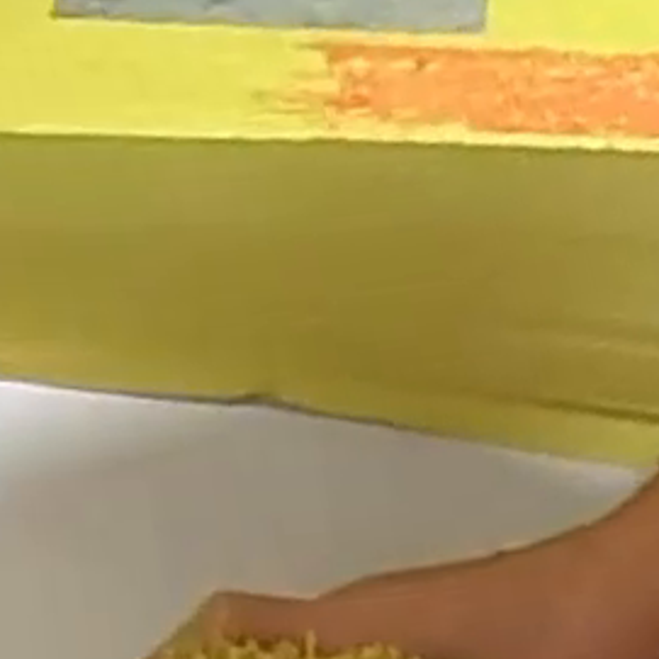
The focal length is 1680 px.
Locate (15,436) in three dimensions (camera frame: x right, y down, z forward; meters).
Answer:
(-0.092, 0.031, 0.501)

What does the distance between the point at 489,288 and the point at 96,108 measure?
11.0 cm

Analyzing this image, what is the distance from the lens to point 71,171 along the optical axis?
40.0 centimetres

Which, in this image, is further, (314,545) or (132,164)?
(314,545)

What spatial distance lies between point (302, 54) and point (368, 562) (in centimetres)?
17.0

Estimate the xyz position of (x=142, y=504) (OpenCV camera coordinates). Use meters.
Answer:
(-0.054, 0.050, 0.495)

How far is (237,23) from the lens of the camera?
0.401 metres

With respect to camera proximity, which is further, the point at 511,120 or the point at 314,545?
the point at 314,545

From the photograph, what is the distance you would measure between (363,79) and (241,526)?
0.532 ft

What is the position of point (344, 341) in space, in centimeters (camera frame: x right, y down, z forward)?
(0.4, 0.3, 46.0)

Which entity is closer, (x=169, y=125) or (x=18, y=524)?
(x=169, y=125)

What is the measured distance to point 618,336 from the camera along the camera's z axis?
440 mm

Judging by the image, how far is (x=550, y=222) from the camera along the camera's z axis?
40.0cm

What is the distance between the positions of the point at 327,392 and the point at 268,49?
0.124 meters

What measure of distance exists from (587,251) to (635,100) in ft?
0.145

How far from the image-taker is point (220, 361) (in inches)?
18.83

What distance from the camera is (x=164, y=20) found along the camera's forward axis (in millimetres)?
399

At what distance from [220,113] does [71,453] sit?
15.1 cm

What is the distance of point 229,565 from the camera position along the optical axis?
1.634ft

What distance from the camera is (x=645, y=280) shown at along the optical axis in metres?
0.415

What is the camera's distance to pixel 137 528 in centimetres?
49.5
